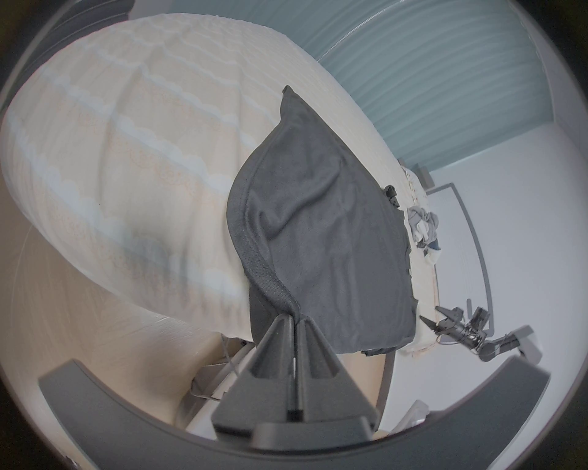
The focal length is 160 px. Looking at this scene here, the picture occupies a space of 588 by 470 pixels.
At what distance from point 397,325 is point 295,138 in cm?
44.3

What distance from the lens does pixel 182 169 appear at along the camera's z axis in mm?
111

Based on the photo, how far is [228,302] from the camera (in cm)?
12.0

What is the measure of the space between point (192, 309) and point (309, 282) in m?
0.115

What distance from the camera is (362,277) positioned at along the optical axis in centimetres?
24.3

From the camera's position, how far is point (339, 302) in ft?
0.632

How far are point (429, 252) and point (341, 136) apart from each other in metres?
0.935

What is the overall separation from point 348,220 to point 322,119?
0.253 meters

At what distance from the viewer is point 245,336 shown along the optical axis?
132 millimetres

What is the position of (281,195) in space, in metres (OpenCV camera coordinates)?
(-0.014, -0.043, 0.172)

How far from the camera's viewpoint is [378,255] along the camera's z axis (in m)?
0.306

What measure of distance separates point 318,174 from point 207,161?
15.6 cm

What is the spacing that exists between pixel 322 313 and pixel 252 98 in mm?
316

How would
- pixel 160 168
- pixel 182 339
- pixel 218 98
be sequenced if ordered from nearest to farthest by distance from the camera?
pixel 160 168 → pixel 218 98 → pixel 182 339

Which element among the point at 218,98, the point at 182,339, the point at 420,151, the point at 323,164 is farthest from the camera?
the point at 420,151

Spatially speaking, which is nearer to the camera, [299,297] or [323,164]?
[299,297]

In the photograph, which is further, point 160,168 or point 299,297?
point 299,297

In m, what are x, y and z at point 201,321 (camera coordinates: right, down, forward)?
(-0.074, 0.070, 0.108)

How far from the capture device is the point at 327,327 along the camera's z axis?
17.2 centimetres

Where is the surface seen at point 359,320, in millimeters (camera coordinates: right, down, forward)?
(100, 131, 215)

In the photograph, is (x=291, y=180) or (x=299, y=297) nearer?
(x=299, y=297)

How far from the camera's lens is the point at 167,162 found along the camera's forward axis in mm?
103

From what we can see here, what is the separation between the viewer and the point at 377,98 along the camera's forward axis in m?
1.064
